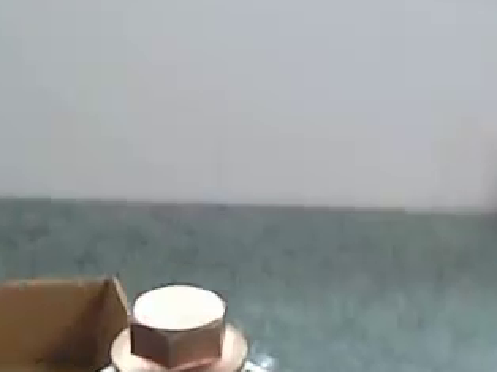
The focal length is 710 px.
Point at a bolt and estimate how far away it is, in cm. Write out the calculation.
Pixel: (176, 344)
Edge pixels: (130, 329), (225, 329)
Apparent size = 225 − 130 = 95 px
Real size ≈ 1.5 cm
Distance = focal length × real size ÷ apparent size = 710 × 1.5 ÷ 95 = 11.2 cm
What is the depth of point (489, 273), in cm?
55.6
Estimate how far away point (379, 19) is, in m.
0.495
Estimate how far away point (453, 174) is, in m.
0.604
